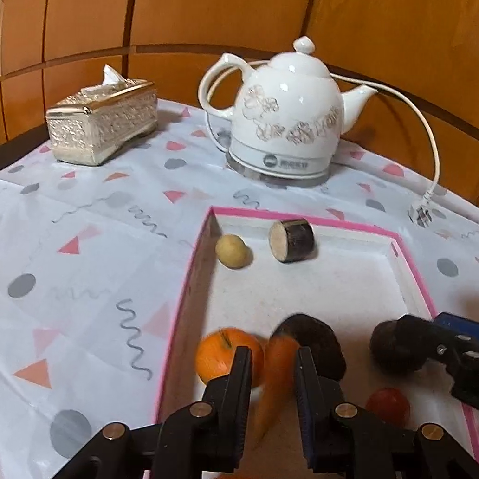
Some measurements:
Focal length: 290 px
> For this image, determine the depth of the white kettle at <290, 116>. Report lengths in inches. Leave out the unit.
11.2
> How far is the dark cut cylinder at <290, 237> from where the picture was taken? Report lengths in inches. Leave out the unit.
8.9
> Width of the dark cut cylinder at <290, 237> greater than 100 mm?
No.
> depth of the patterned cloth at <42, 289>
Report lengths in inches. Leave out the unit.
7.1
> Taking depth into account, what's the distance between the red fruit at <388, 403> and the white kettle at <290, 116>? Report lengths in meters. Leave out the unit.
0.295
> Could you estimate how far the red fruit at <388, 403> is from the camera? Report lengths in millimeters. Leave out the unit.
147
